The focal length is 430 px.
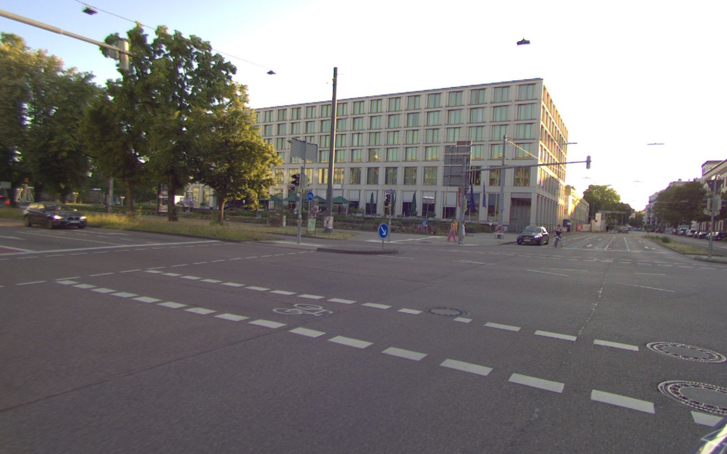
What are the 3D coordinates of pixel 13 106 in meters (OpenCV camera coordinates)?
(-41.67, -13.78, 51.95)

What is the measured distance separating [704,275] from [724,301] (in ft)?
19.0

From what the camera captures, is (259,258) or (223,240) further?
(223,240)

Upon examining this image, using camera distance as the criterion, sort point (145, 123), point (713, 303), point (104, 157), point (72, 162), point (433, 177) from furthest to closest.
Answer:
point (433, 177)
point (72, 162)
point (104, 157)
point (145, 123)
point (713, 303)

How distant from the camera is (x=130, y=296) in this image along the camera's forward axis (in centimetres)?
760

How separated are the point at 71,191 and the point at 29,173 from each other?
1031 centimetres

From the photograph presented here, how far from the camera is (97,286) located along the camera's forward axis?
27.9 ft

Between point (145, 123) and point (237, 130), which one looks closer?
point (237, 130)

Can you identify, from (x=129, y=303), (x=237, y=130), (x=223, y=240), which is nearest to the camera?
(x=129, y=303)

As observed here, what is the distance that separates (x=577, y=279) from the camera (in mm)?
11302

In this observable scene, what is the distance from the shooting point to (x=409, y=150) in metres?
76.7

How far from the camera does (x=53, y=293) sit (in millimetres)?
7830

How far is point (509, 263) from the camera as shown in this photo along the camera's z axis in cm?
1485

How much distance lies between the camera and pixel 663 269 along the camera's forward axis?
1451 centimetres

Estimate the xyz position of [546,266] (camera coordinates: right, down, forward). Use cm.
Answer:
(612, 127, 1447)

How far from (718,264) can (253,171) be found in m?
27.7

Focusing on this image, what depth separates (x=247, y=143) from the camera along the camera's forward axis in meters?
33.6

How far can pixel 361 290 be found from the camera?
8572mm

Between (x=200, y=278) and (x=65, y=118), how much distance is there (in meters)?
50.5

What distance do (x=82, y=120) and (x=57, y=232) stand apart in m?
25.3

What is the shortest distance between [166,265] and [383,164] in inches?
2697

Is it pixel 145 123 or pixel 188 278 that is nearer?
pixel 188 278

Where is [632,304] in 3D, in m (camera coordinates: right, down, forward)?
(5.04, 1.39, 8.06)
